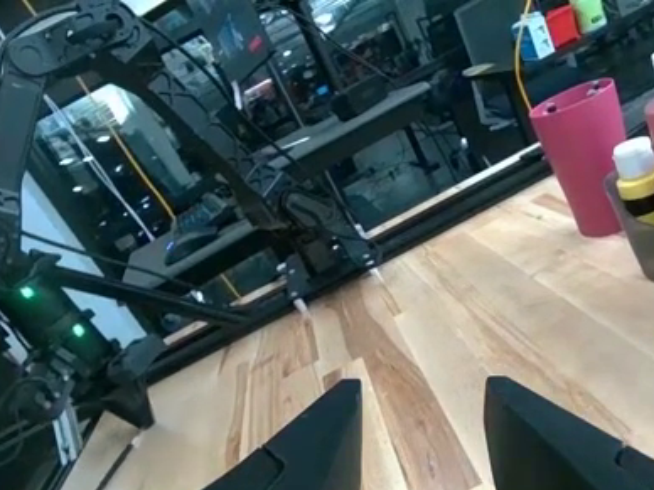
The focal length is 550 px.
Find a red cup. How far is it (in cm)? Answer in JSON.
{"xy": [577, 120], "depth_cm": 47.3}
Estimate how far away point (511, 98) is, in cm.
275.5
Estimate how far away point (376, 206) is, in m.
3.982
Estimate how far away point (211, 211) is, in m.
1.359
